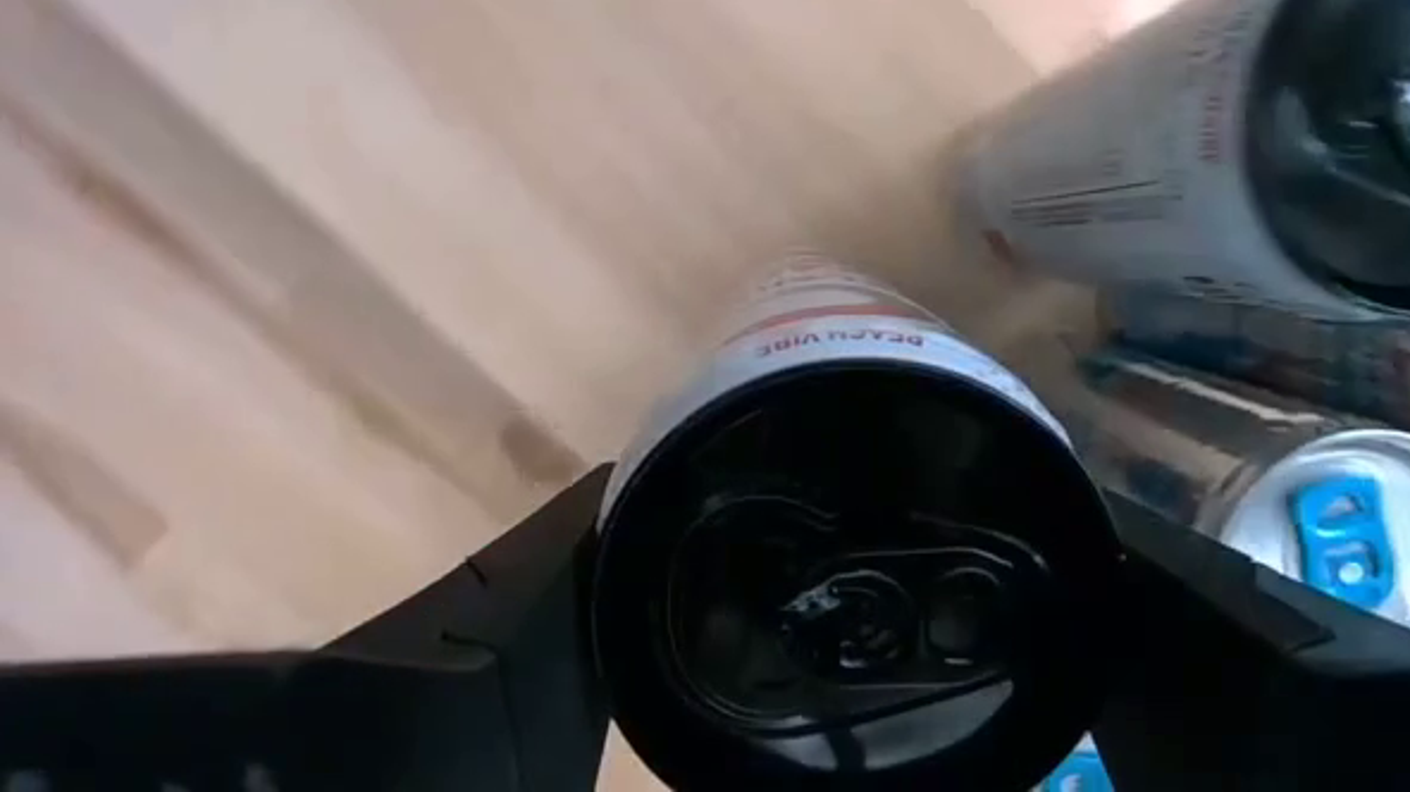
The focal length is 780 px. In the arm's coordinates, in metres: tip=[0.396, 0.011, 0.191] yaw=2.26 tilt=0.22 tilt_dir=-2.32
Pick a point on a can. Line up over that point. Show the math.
Can: at (845, 578)
Spot straight below the gripper: (852, 493)
Offset right in the image ≈ -0.002 m
Offset up in the image ≈ 0.002 m
Image right, in the arm's axes = (cos(yaw), sin(yaw)) = (cos(2.26), sin(2.26)) = (-0.636, 0.772)
Image up, in the arm's axes = (-sin(yaw), cos(yaw)) = (-0.772, -0.636)
Move = offset right × image right + offset up × image up = -0.002 × (-0.636, 0.772) + 0.002 × (-0.772, -0.636) = (0.000, -0.003) m
Goal = tip + move = (0.396, 0.011) + (0.000, -0.003) = (0.396, 0.008) m
Distance to move = √(0.000² + (-0.003)²) = 0.003 m
Lined up already (within 0.02 m)? 0.003 < 0.02, so yes
